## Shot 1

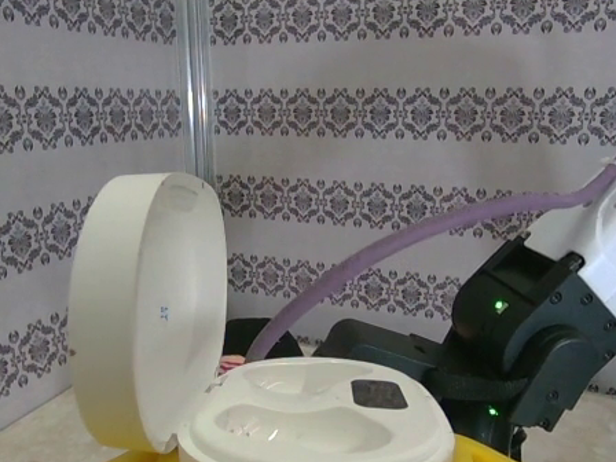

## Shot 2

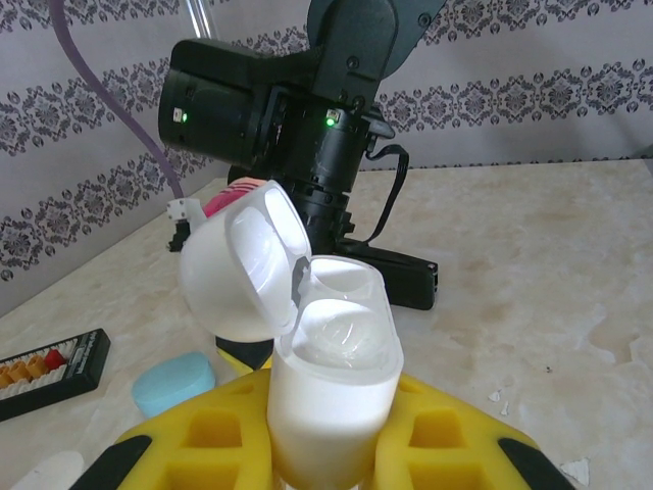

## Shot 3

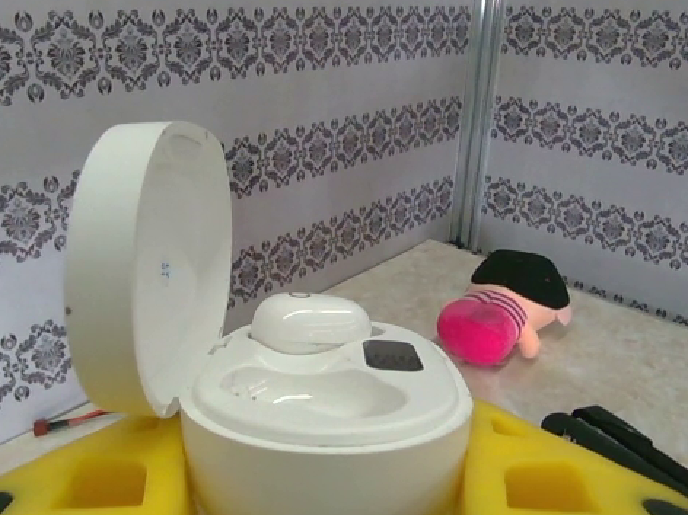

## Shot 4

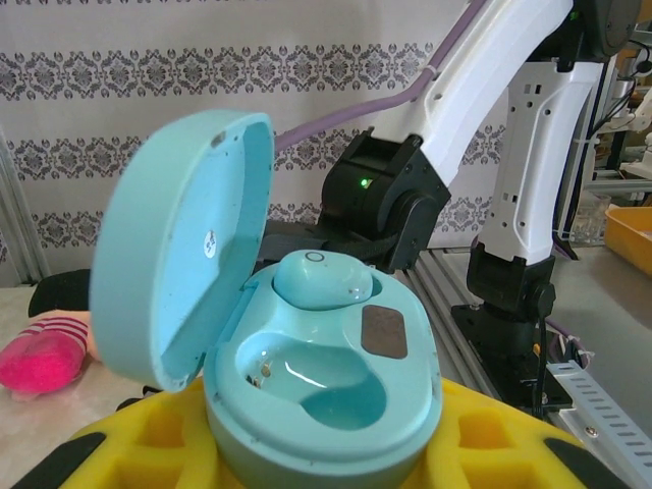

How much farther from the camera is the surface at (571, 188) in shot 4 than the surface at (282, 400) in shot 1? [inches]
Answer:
23.9 inches
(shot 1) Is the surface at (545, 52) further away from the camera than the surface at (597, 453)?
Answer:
Yes
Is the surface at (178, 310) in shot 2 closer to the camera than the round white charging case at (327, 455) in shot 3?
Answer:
No
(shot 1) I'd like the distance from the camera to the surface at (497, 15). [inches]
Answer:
Roughly 27.8 inches
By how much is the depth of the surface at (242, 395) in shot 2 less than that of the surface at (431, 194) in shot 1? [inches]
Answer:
27.9 inches
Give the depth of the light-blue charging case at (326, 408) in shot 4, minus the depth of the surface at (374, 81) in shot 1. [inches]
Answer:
-28.1 inches
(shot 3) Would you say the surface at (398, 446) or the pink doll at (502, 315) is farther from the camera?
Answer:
The pink doll at (502, 315)
